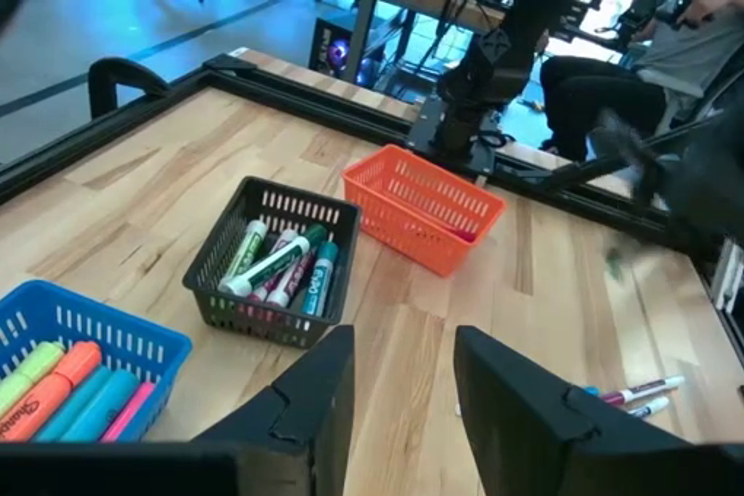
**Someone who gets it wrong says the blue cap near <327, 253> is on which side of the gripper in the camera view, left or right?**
right

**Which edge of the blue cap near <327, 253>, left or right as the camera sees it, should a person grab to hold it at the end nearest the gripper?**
right

